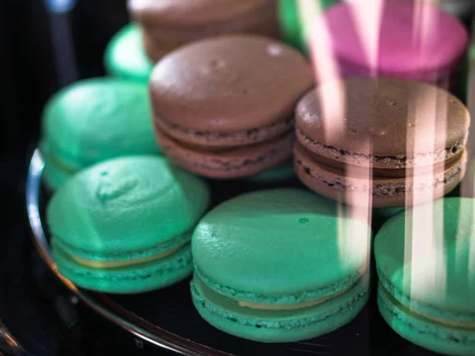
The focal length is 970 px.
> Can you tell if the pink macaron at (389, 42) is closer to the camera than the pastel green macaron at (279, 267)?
No
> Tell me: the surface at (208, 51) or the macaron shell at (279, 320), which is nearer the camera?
The macaron shell at (279, 320)
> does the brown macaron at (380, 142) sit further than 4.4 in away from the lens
Yes
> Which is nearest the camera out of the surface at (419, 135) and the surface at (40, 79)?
The surface at (419, 135)
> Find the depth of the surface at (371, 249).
Approximately 10 in
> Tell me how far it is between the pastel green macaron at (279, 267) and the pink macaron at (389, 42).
Approximately 3 in
